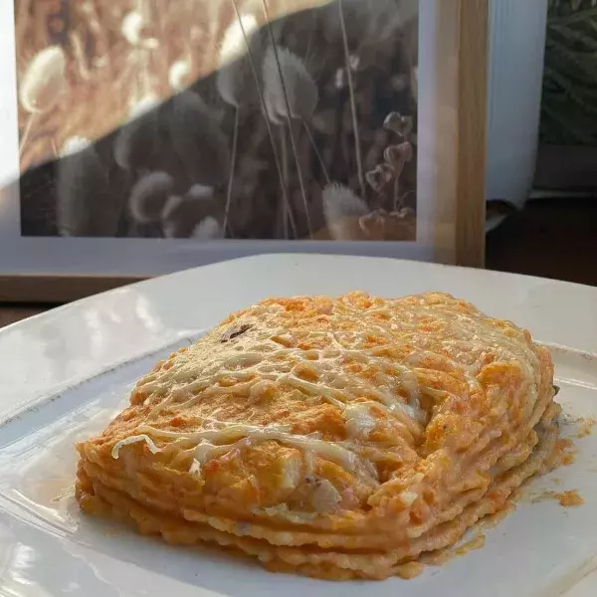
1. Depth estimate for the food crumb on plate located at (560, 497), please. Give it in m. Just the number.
0.359
